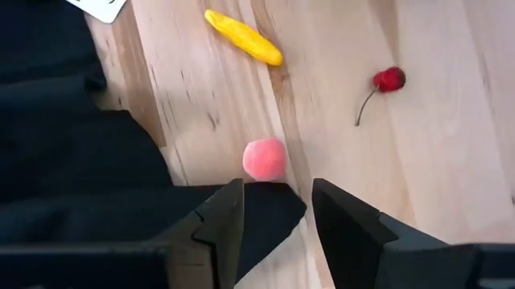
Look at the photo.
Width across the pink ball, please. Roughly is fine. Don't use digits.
Three centimetres
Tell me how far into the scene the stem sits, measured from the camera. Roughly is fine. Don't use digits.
Twenty-one centimetres
